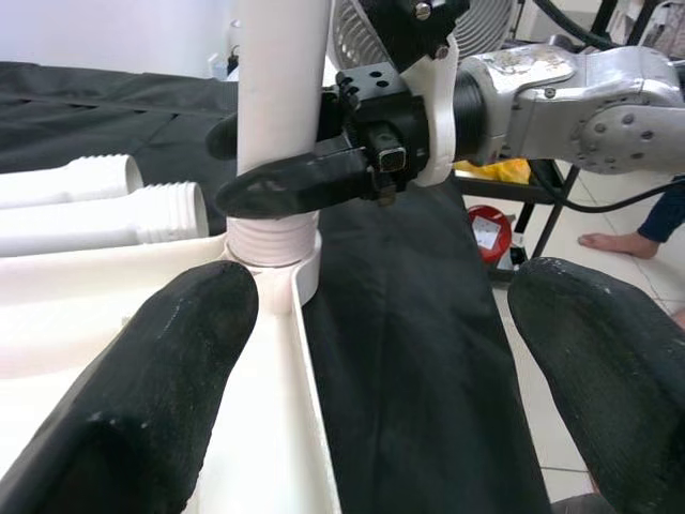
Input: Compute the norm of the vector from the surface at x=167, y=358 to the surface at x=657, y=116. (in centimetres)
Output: 24.4 centimetres
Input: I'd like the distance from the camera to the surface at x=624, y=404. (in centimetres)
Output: 6.5 centimetres
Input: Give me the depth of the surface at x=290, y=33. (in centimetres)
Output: 18.1 centimetres
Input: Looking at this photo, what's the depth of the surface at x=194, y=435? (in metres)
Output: 0.068 metres
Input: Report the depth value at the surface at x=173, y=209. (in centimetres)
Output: 27.4 centimetres
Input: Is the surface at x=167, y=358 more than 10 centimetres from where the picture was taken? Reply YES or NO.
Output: NO
